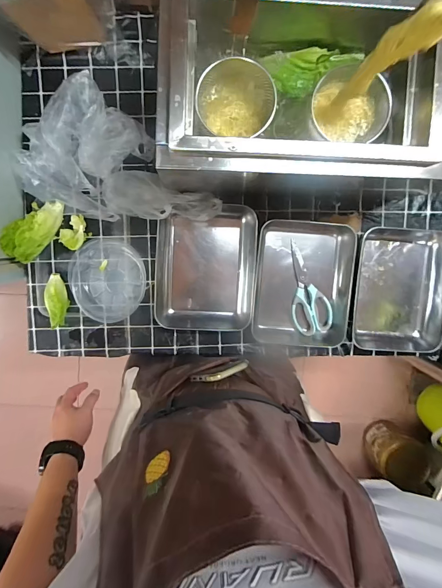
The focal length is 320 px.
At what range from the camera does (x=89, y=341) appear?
0.687m

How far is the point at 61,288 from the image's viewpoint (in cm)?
63.9

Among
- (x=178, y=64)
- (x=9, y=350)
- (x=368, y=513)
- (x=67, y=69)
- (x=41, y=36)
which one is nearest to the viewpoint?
(x=368, y=513)

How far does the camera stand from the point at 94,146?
21.16 inches

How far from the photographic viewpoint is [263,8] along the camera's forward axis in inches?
17.42

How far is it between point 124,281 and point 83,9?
0.471 meters

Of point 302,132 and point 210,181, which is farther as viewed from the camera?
point 210,181

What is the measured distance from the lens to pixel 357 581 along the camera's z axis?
226mm

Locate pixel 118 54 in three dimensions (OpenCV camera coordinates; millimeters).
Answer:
(-202, -474, 589)

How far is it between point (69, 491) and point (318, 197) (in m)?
0.679

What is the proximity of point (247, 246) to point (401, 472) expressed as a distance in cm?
121.9

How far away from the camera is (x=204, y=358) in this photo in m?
0.708

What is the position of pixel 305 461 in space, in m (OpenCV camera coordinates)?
(0.081, 0.161, 0.336)

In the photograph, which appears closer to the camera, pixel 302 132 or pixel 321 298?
pixel 302 132

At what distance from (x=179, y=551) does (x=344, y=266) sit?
576mm

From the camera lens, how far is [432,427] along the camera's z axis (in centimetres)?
142.2

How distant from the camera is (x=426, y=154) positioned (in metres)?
0.432

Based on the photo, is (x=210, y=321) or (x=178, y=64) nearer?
(x=178, y=64)

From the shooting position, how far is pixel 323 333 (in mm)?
713

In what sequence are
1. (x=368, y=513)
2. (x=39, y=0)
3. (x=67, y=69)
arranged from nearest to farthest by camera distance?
(x=368, y=513)
(x=39, y=0)
(x=67, y=69)

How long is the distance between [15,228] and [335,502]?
0.635 m

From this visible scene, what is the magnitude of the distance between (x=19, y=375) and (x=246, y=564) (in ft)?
5.370

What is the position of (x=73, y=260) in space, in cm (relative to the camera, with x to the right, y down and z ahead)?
(-29.6, -7.0, 63.3)
